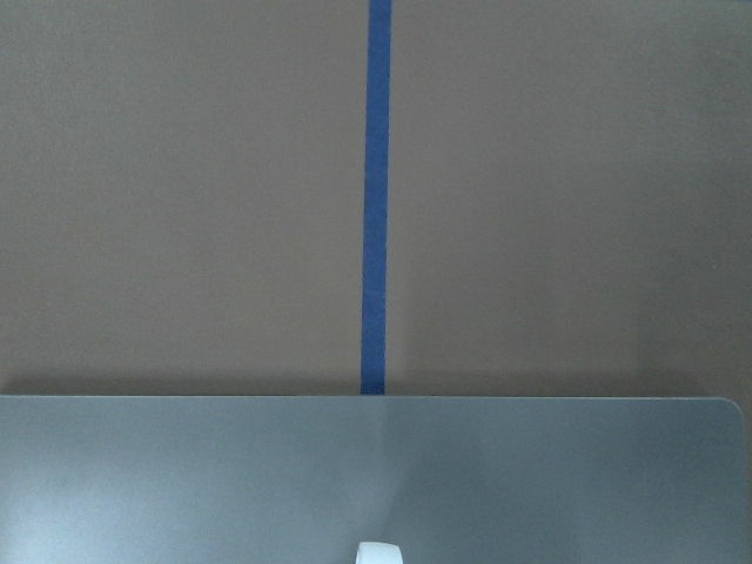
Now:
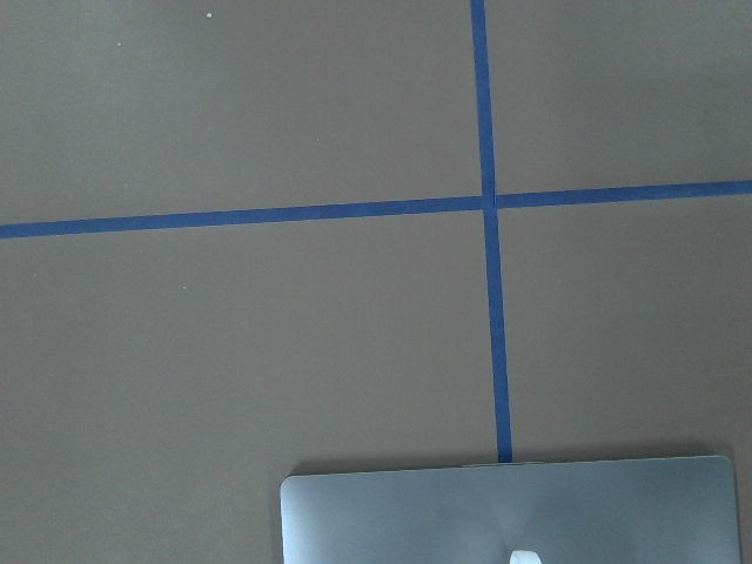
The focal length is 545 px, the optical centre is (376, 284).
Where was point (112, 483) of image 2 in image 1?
out of view
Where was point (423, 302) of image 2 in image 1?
[257, 122]
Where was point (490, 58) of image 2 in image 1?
out of view
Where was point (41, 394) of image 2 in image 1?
out of view
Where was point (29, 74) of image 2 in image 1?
out of view
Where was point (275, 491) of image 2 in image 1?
out of view
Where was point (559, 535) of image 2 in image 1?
[452, 521]
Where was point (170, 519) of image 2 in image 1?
out of view
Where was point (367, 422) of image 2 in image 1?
[142, 314]
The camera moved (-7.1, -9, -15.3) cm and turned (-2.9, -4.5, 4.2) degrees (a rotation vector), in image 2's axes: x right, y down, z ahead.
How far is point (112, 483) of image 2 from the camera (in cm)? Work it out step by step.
Match in image 1: out of view, so can't triangulate
Depth by eye ≈ 39.1 cm
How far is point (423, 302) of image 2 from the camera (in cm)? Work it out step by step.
Match in image 1: (257, 122)
Lens distortion: small
Without the rotation = (257, 122) rotated by (2.9, 4.5, -4.2) degrees = (287, 102)
Disparity in y = 102 - 302 = -200 px
Pixels from centre = 102 - 284 = -182 px
Depth = (focal length * move down - pixels from centre * move ahead) / disparity = (545 * (-9) - (-182) * (-15.3)) / (-200) = (-4905 - 2784.6) / (-200) = -7689.6 / (-200) = 38.4 cm
